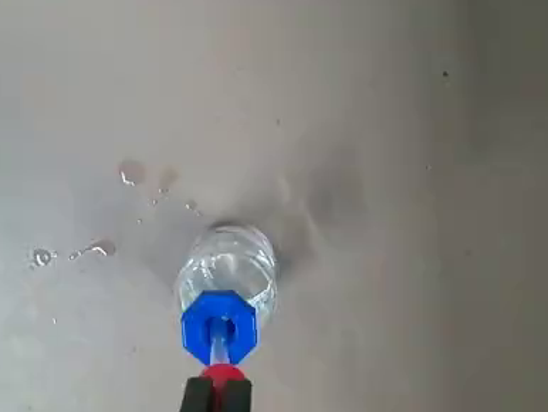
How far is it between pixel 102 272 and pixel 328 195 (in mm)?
155

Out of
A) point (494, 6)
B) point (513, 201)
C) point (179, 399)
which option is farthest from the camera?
point (179, 399)

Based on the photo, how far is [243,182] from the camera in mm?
344

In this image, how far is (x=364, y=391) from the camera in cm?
37.1

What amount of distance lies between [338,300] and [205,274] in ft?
0.373

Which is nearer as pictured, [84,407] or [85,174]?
[85,174]

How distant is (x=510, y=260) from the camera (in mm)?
354

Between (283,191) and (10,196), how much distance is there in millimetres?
175

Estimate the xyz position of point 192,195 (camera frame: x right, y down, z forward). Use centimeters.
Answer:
(-5.2, -0.7, 34.6)

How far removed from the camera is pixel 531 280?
356mm

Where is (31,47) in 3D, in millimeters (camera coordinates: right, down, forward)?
(-148, -96, 329)

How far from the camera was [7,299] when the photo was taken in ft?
1.178

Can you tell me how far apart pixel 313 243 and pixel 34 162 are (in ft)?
0.603

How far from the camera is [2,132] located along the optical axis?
338 mm

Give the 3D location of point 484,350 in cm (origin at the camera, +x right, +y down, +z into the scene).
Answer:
(13.9, 9.5, 36.5)

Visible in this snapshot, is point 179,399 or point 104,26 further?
point 179,399

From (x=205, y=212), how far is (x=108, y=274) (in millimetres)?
77

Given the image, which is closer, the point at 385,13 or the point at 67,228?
the point at 385,13

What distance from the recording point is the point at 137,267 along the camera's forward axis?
0.355 m

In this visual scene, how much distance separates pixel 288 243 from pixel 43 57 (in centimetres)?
19.0

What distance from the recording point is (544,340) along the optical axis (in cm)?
36.4

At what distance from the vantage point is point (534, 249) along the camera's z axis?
352 mm

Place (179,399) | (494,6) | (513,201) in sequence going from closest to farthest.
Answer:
(494,6) → (513,201) → (179,399)
